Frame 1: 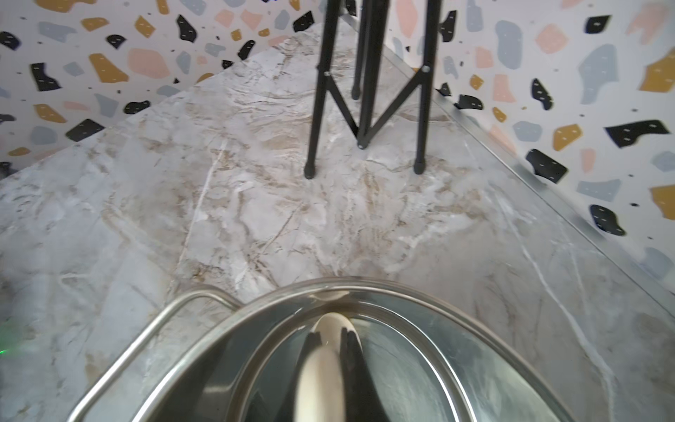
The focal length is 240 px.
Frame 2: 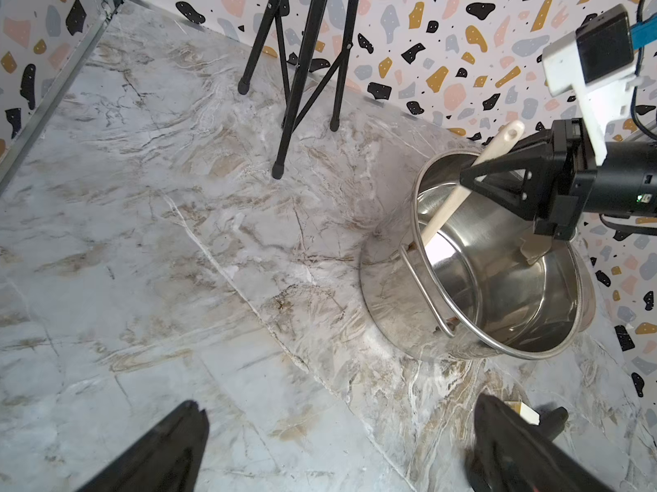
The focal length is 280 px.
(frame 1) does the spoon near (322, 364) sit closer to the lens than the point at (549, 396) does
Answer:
yep
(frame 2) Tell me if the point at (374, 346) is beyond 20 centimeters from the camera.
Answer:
yep
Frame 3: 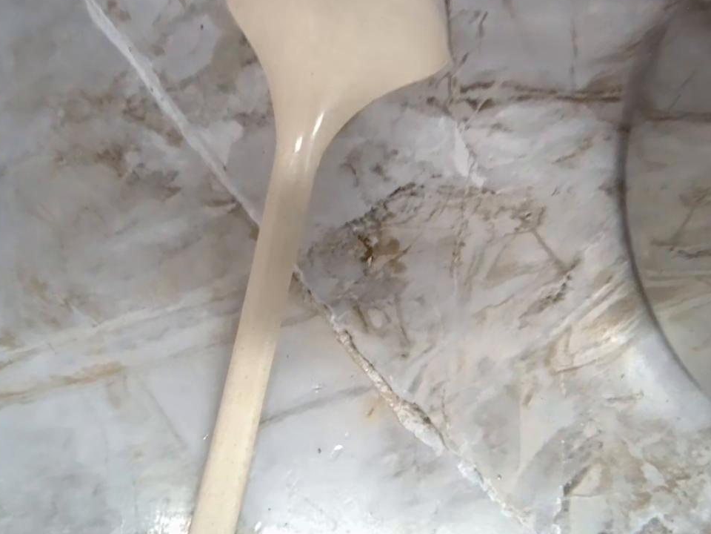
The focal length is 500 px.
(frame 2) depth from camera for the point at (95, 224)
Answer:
roughly 34.9 centimeters
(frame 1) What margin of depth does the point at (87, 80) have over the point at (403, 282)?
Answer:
roughly 10.4 centimeters
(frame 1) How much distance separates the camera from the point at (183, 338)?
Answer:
roughly 29.0 centimeters
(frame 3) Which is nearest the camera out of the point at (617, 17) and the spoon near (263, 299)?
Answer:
the spoon near (263, 299)
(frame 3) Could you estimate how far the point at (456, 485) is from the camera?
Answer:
roughly 22.2 centimeters
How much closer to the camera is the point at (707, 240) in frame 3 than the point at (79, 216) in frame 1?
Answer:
15.3 centimeters
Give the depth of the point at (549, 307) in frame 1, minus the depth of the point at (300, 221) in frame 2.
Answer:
-15.5 centimeters
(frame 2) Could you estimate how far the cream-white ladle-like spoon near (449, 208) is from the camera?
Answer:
roughly 32.1 centimeters
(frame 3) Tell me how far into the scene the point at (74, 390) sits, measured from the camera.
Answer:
roughly 20.8 centimeters
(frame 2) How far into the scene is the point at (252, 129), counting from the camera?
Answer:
roughly 48.4 centimeters
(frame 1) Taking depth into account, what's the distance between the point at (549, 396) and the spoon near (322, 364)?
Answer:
roughly 13.3 centimeters
